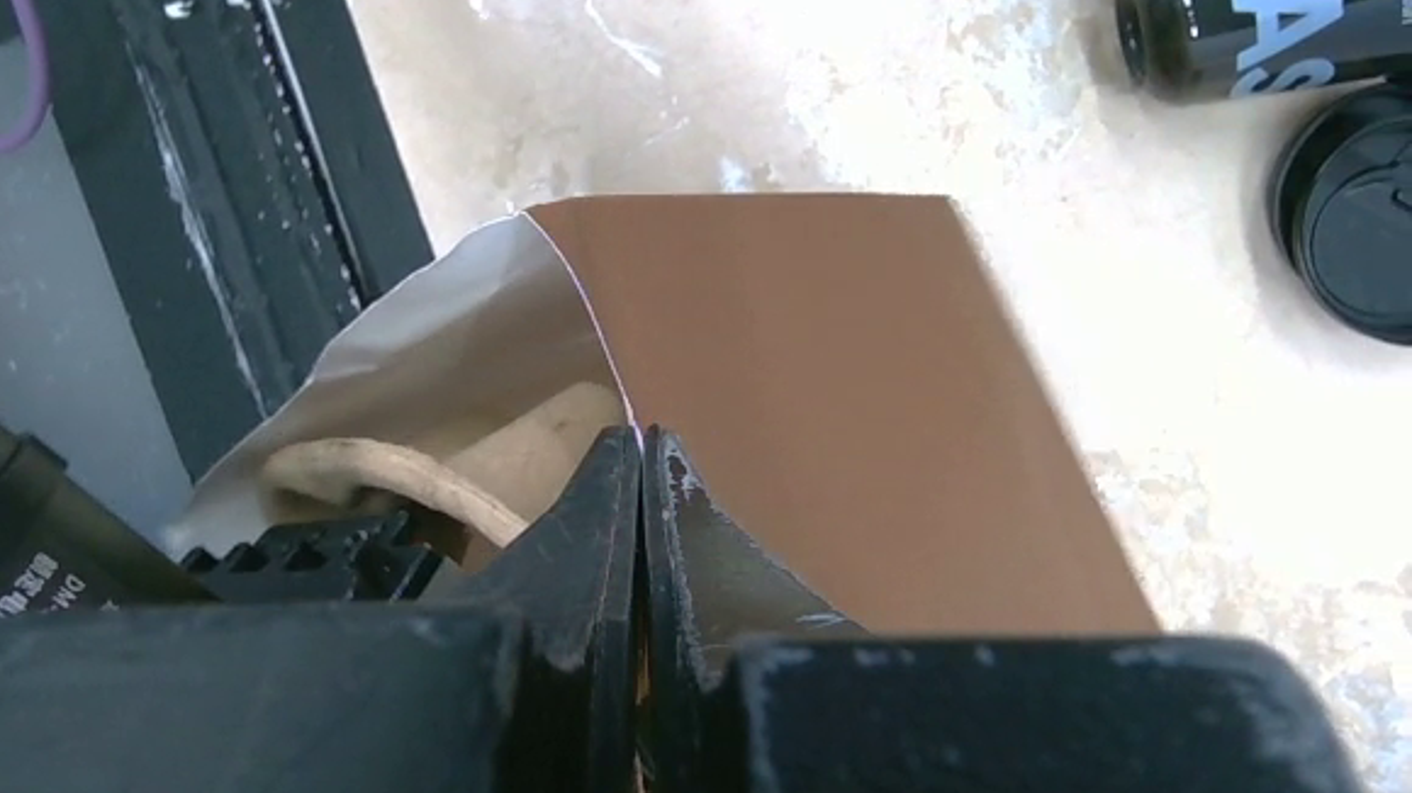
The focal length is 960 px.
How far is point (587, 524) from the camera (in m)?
0.101
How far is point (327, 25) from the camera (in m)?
0.433
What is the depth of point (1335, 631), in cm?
42.0
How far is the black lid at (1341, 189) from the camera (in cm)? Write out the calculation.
True span ≈ 8.6 cm
Endpoints: (1341, 100), (1341, 317)
Apparent span = 317 - 100 = 217 px
Distance from the camera = focal length · true span / apparent span = 960 · 8.6 / 217 = 38.0 cm
